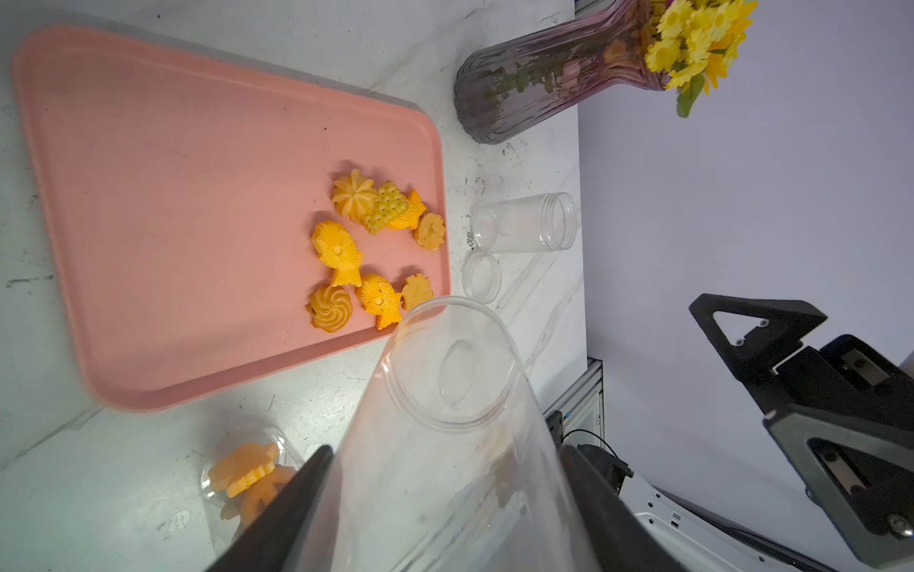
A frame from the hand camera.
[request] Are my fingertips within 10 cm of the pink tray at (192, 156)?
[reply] No.
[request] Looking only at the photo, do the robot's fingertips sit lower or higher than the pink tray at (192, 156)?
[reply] Lower.
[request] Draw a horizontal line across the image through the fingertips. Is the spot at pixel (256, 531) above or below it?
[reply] Below.
